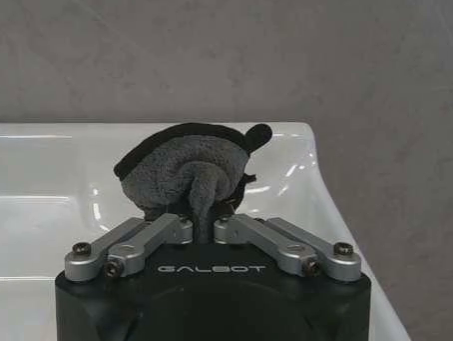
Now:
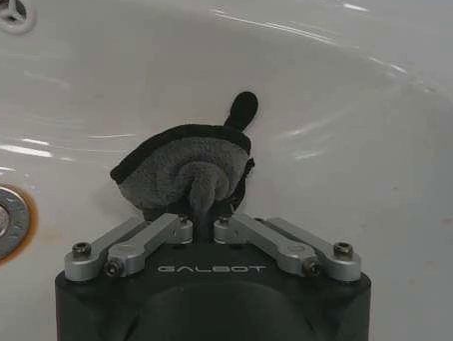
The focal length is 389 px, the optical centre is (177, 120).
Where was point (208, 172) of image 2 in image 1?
moved
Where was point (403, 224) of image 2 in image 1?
out of view
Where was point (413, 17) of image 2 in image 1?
hidden
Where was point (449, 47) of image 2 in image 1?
hidden
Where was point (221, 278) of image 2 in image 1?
on the gripper
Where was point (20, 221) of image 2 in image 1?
out of view
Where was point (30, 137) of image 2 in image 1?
out of view
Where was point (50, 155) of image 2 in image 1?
out of view
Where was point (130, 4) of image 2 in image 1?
out of view
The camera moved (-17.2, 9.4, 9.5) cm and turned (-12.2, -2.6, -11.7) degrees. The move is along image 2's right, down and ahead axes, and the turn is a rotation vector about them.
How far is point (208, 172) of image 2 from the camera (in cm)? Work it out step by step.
Match in image 1: it moved, so can't triangulate
Depth by eye: about 19.3 cm
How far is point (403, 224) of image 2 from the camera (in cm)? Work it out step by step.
Match in image 1: out of view, so can't triangulate
Depth by eye: about 19.8 cm
